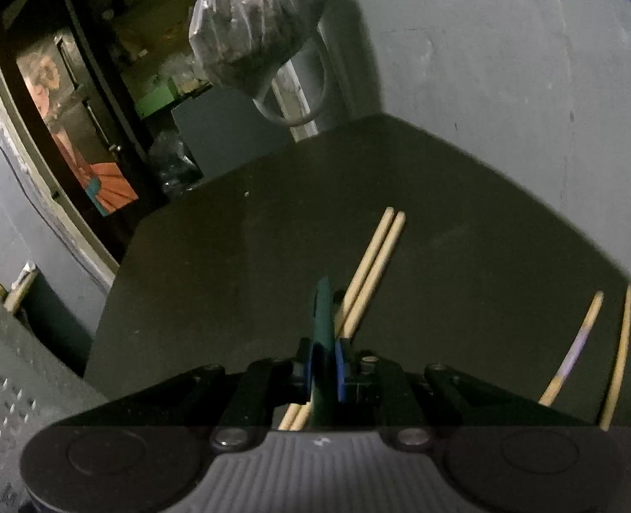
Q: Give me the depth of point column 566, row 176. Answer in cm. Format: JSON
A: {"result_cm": 17.3}
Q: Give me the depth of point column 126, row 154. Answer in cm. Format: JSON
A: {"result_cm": 127.2}
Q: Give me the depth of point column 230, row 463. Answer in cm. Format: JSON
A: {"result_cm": 4.3}
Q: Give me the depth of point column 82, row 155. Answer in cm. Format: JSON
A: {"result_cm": 122.3}
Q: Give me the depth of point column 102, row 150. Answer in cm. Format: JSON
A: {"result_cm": 122.0}
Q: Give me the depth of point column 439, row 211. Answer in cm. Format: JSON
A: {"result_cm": 24.5}
